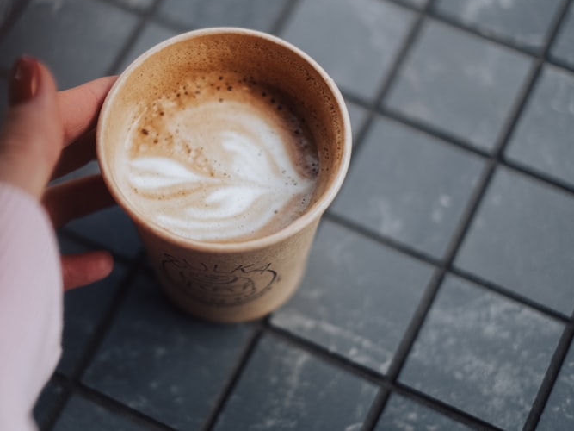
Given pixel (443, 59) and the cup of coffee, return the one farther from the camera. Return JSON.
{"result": "pixel (443, 59)"}

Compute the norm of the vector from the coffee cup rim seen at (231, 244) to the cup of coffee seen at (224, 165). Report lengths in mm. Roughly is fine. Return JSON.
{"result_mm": 41}

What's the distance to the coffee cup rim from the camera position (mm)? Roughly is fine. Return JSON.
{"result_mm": 350}

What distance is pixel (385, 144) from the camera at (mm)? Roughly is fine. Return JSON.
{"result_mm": 486}

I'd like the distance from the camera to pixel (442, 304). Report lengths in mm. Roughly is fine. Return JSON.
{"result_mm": 460}

